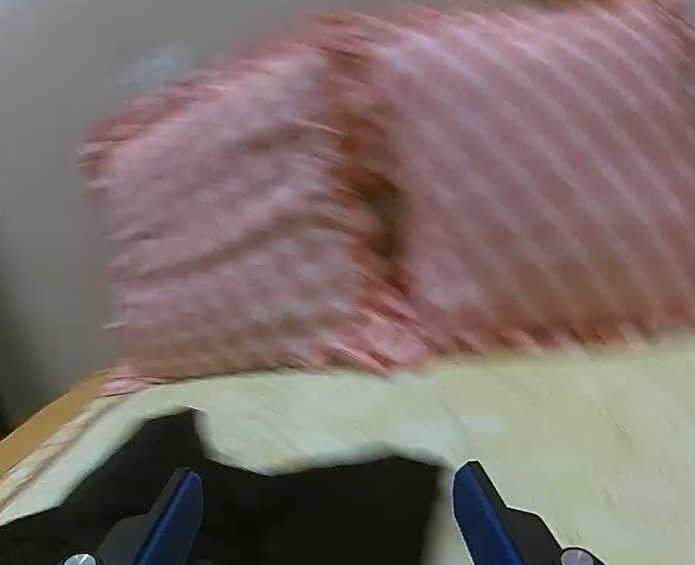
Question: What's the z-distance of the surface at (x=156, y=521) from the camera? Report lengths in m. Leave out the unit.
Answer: 0.079

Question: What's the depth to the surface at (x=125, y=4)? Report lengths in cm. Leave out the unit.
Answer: 63.0

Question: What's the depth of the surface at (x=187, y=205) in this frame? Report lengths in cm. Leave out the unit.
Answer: 59.9

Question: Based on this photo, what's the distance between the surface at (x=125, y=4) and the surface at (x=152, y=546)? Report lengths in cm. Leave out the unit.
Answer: 86.3

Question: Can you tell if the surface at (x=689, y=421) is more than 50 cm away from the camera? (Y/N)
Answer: N

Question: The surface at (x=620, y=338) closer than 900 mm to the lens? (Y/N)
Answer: Y

